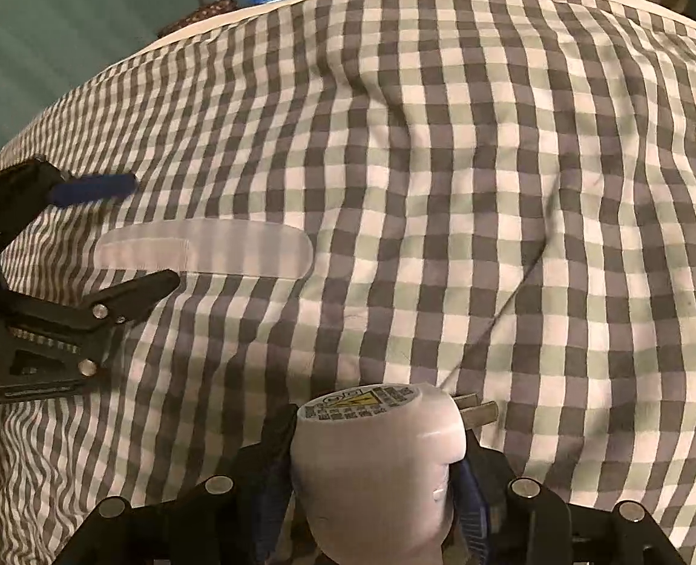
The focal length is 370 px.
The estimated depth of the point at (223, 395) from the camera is 14.1 cm.
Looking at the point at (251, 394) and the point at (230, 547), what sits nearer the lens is the point at (230, 547).
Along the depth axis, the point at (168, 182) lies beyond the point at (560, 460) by 10.3 cm.
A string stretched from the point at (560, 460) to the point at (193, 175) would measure 21.4 cm.
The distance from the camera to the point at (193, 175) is 18.9 cm.
